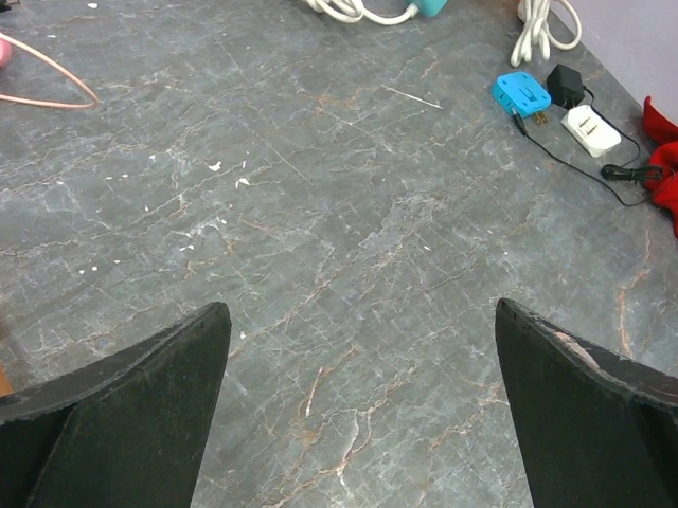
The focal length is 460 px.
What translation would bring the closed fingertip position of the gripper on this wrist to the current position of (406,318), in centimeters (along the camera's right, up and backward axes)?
(4.4, -3.0, -19.6)

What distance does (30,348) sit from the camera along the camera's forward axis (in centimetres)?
27.0

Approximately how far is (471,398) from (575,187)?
11.31 inches

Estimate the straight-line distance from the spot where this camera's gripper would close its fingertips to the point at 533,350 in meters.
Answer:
0.06

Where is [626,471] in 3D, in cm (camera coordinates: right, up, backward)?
(4.8, -3.6, -7.2)

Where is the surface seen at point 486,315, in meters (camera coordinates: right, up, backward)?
(0.121, -0.051, -0.366)

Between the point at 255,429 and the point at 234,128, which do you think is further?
the point at 234,128

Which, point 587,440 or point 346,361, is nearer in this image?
point 587,440

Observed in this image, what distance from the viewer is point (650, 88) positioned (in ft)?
2.07

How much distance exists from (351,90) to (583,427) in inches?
16.70

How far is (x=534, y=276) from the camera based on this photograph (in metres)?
0.40

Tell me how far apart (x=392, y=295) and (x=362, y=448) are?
11.4 centimetres

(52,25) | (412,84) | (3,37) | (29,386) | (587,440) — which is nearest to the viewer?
(587,440)

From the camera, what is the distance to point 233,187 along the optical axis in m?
0.36

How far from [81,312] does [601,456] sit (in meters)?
0.29

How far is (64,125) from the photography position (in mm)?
350

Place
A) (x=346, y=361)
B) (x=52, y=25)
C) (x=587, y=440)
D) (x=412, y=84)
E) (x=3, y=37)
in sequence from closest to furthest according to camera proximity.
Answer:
(x=587, y=440) < (x=346, y=361) < (x=3, y=37) < (x=52, y=25) < (x=412, y=84)

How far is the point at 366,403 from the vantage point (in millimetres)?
304

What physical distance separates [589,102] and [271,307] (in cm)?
51.5

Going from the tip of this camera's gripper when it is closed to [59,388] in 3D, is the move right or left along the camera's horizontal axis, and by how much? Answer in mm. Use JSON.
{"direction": "left", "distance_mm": 57}

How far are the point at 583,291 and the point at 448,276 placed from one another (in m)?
0.14

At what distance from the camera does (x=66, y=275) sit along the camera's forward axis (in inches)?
11.65

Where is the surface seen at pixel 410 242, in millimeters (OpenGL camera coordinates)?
(61, 9, -383)

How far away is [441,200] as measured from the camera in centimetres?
41.7

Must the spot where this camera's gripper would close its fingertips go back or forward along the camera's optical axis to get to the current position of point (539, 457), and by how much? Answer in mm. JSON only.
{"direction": "back", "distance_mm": 40}

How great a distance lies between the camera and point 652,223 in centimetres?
49.0

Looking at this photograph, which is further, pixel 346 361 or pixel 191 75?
pixel 191 75
